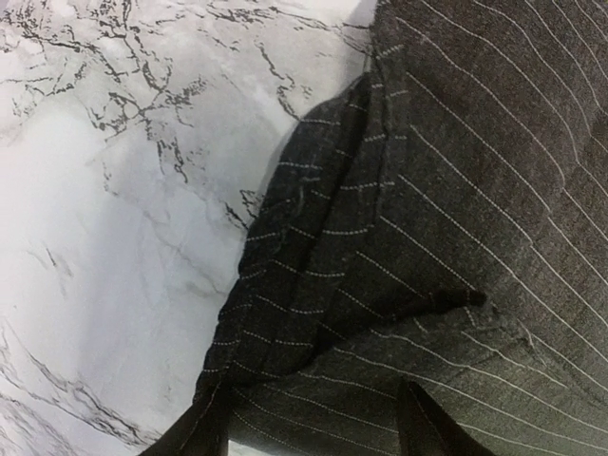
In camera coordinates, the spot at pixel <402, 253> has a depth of 9 cm.
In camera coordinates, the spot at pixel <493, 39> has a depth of 8 cm.
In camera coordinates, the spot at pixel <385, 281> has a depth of 9 cm.
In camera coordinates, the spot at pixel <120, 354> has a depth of 9 cm.
